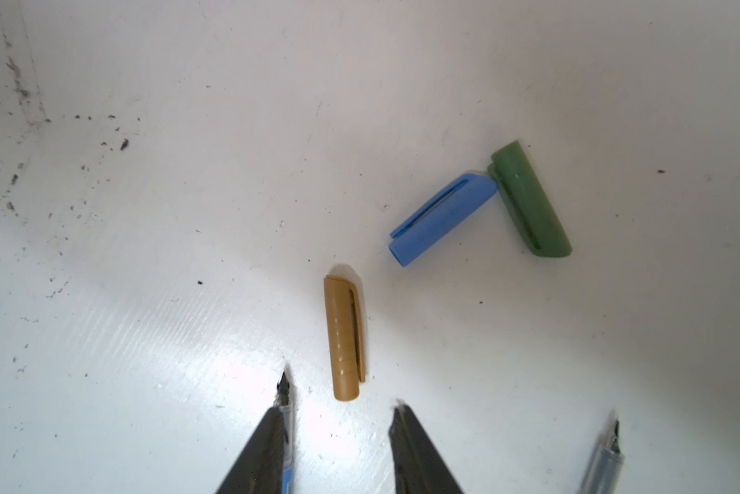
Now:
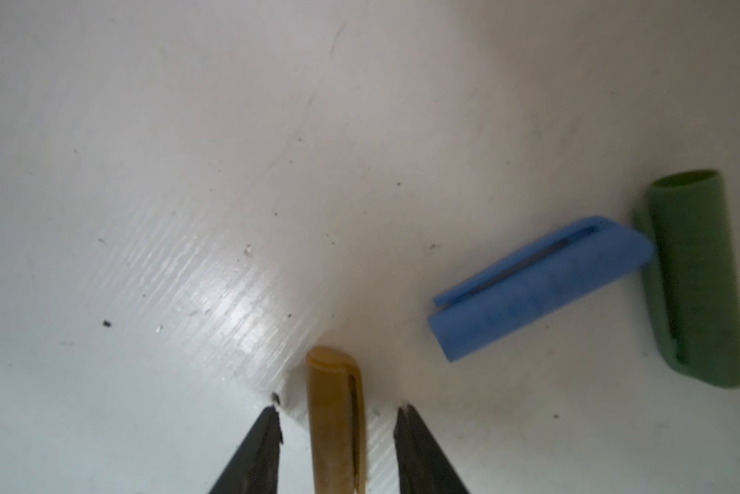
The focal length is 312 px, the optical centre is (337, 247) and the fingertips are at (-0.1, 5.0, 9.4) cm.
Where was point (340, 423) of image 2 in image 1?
[346, 326]
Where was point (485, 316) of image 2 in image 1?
[418, 237]
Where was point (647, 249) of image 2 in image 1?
[493, 185]
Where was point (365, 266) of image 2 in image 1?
[349, 223]
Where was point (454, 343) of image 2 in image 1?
[403, 254]
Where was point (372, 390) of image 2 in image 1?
[364, 303]
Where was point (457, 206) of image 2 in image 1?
[394, 181]
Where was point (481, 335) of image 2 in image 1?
[417, 247]
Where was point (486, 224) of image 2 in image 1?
[411, 189]
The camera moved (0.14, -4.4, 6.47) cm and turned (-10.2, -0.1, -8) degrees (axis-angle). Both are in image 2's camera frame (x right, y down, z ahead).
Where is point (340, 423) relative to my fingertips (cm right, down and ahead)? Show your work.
Same point in image 1: (346, 326)
Lens distortion: small
Corrected for the turn = (346, 326) rotated by (10.2, 0.1, 8) degrees = (339, 270)
Parallax in y = 270 - 423 = -153 px
Pixels from centre = 270 - 247 = 23 px
Depth = (focal length · move down - pixels from centre · move ahead) / parallax = (312 · (-4.4) - 23 · 6.47) / (-153) = (-1372.8 - 148.81) / (-153) = -1521.61 / (-153) = 9.9 cm
Right of the camera ≈ 0.1 cm
Down from the camera ≈ 5.3 cm
From the fingertips = (right, down, depth) - fingertips = (0.1, 5.3, 9.9) - (-0.1, 5.0, 9.4) = (0.2, 0.3, 0.5) cm
If I closed now, would that point be between the fingertips? yes
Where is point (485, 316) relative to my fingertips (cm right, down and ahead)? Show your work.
Same point in image 1: (418, 237)
Lens distortion: small
Corrected for the turn = (418, 237) rotated by (10.2, 0.1, 8) degrees = (425, 192)
Parallax in y = 192 - 316 = -124 px
Pixels from centre = 192 - 247 = -55 px
Depth = (focal length · move down - pixels from centre · move ahead) / parallax = (312 · (-4.4) - (-55) · 6.47) / (-124) = (-1372.8 - (-355.85)) / (-124) = -1016.95 / (-124) = 8.2 cm
Right of the camera = (x - centre x) · depth / focal length = (485 - 337) · 8.2 / 312 = 3.9 cm
Down from the camera = (y - centre y) · depth / focal length = (316 - 247) · 8.2 / 312 = 1.8 cm
From the fingertips = (right, down, depth) - fingertips = (3.9, 1.8, 8.2) - (-0.1, 5.0, 9.4) = (4.0, -3.2, -1.2) cm
If I closed now, would that point be between the fingertips? no
